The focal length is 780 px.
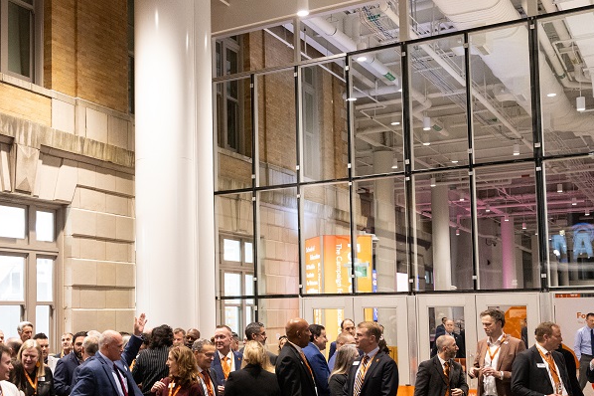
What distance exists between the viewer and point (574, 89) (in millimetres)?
14225

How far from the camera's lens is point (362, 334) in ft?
23.3

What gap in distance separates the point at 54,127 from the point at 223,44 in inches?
223

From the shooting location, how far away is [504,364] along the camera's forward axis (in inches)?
311

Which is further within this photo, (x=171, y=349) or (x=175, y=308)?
(x=175, y=308)

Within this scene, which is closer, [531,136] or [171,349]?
[171,349]

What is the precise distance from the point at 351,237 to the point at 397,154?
1.75 m

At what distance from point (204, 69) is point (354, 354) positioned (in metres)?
8.53

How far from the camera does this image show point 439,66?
15498mm

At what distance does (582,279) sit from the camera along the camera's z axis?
43.4 ft

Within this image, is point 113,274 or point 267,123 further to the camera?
point 267,123

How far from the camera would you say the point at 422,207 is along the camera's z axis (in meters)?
14.6

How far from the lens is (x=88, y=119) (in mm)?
13440

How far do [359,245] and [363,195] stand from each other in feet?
3.19

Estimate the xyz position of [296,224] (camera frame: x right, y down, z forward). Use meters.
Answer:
(-0.03, 0.53, 15.67)

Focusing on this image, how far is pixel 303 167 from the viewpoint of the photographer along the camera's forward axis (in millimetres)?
15885

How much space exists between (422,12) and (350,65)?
6.79 feet

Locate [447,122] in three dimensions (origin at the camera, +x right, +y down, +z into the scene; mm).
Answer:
(2613, -1307, 14496)

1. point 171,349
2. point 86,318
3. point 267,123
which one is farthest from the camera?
point 267,123

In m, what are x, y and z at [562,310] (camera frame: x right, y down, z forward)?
(4.22, 1.84, 13.19)

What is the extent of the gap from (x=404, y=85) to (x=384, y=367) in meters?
9.02

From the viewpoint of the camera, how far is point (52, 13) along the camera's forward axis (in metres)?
12.9

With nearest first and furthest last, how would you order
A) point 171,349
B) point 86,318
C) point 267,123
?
point 171,349
point 86,318
point 267,123
